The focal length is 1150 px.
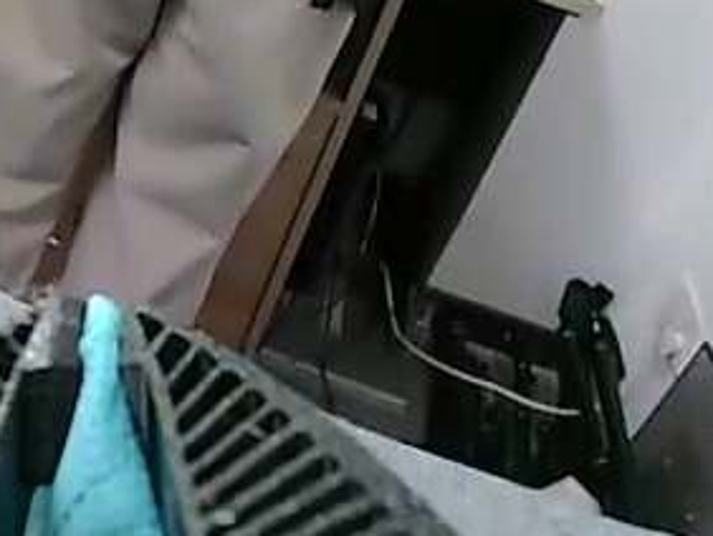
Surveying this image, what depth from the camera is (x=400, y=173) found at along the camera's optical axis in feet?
6.29

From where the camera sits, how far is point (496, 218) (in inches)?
77.64

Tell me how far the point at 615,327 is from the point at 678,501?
288 millimetres

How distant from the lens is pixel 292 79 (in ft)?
3.22

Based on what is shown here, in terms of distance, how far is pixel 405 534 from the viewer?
0.10m

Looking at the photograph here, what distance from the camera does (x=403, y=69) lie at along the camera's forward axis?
1.81 meters

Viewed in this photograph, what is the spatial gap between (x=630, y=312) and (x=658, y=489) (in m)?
0.24

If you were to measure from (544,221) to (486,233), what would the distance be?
124mm

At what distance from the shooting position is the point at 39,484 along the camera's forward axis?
0.12 metres

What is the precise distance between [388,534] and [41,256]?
41.94 inches

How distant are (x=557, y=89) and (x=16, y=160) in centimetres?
108.6

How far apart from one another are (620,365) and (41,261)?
2.917 feet

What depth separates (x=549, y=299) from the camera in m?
1.88

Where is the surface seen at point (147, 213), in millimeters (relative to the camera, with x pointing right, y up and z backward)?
(-191, 48, -1058)

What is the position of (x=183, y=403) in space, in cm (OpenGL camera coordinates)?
(-1.6, -1.3, -11.0)

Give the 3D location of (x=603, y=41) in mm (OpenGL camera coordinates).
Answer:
(364, 339, -1784)

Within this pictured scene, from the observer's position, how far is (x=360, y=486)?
0.10 meters

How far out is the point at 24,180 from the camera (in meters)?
1.02
